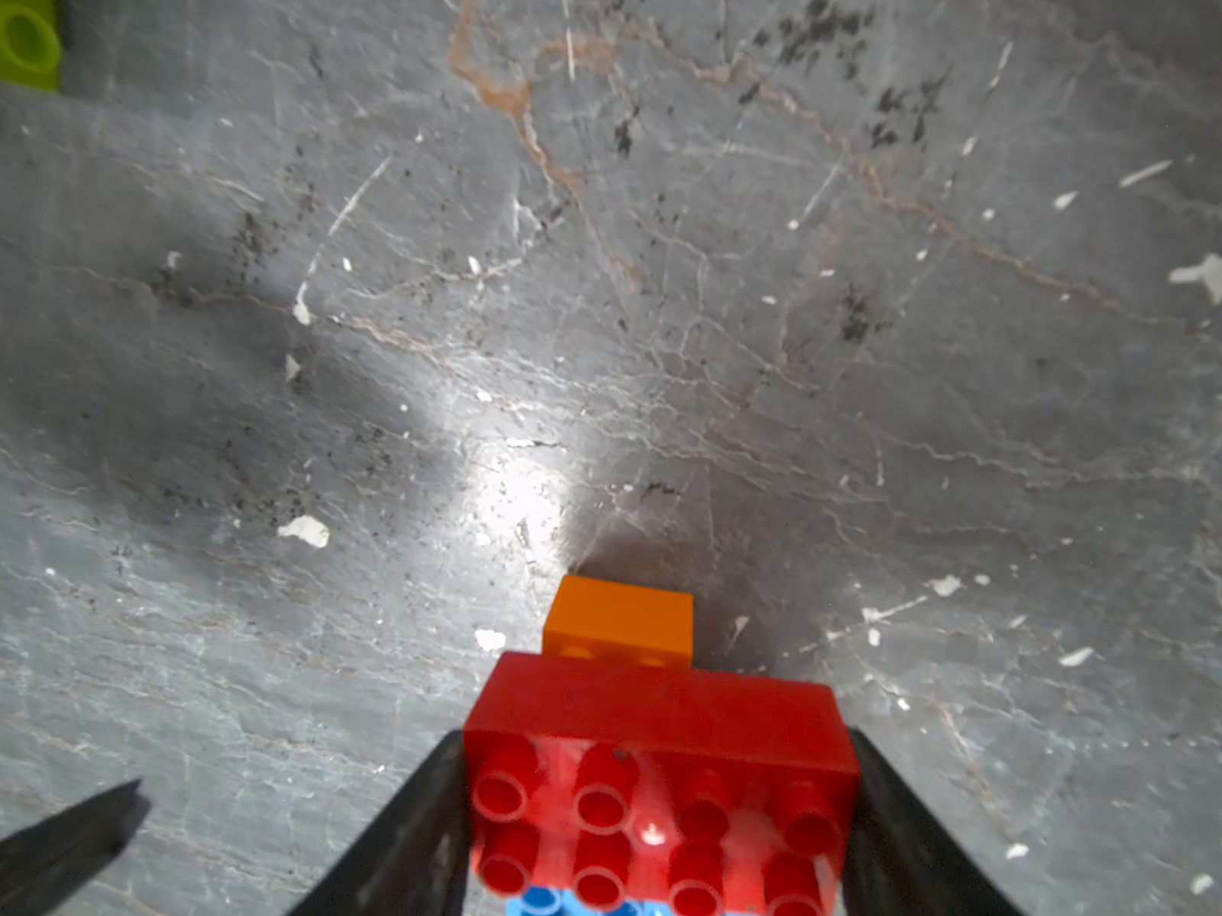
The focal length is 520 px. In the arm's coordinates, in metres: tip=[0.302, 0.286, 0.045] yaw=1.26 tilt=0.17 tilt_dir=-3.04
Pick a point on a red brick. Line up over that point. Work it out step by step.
Red brick: at (658, 781)
Going straight down, the gripper lands at: (664, 755)
Gap right in the picture ≈ 0.000 m
Gap up in the picture ≈ 0.006 m, ignoring height (the point only appears below the landing spot because of the viewpoint)
Picture right, in the arm's axes = (cos(yaw), sin(yaw)) = (cos(1.26), sin(1.26)) = (0.306, 0.952)
Picture up, in the arm's axes = (-sin(yaw), cos(yaw)) = (-0.952, 0.306)
Move = gap right × picture right + gap up × picture up = 0.000 × (0.306, 0.952) + 0.006 × (-0.952, 0.306) = (-0.006, 0.002) m
Goal = tip + move = (0.302, 0.286) + (-0.006, 0.002) = (0.296, 0.288) m
Length of the move = √((-0.006)² + 0.002²) = 0.006 m
Lined up before moving (within 0.02 m)? 0.006 < 0.02, so yes
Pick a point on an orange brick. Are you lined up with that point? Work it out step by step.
Orange brick: at (619, 622)
Going straight down, the gripper lands at: (664, 755)
Gap right in the picture ≈ -0.011 m
Gap up in the picture ≈ 0.013 m
Picture right, in the arm's axes = (cos(yaw), sin(yaw)) = (cos(1.26), sin(1.26)) = (0.306, 0.952)
Picture up, in the arm's axes = (-sin(yaw), cos(yaw)) = (-0.952, 0.306)
Move = gap right × picture right + gap up × picture up = -0.011 × (0.306, 0.952) + 0.013 × (-0.952, 0.306) = (-0.016, -0.006) m
Goal = tip + move = (0.302, 0.286) + (-0.016, -0.006) = (0.286, 0.280) m
Length of the move = √((-0.016)² + (-0.006)²) = 0.017 m
Lined up (within 0.02 m)? 0.017 < 0.02, so yes
